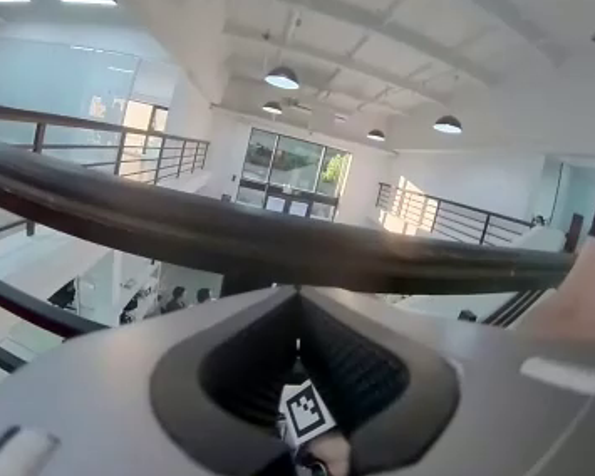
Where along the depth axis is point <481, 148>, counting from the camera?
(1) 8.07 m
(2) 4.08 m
2
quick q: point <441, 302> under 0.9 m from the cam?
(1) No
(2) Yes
1
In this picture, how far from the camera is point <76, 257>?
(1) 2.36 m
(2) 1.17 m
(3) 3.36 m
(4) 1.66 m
4
